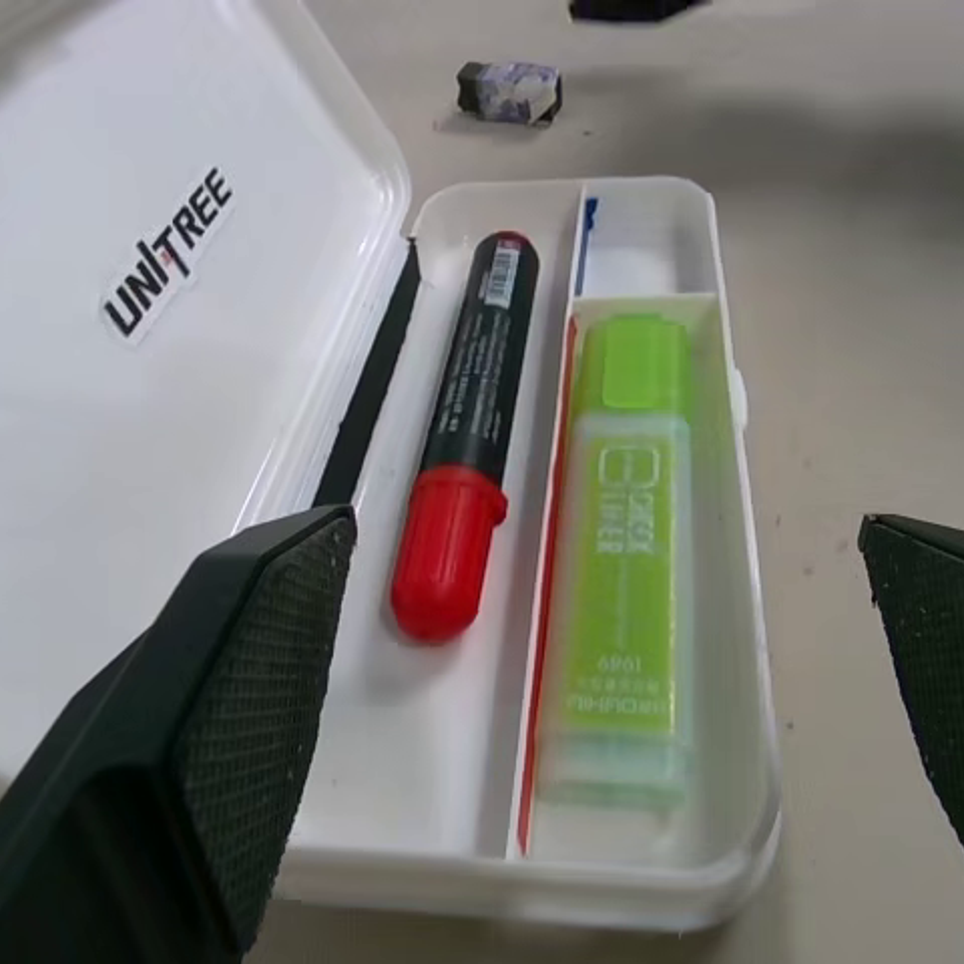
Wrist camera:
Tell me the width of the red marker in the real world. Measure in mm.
around 17 millimetres
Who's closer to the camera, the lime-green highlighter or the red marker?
the lime-green highlighter
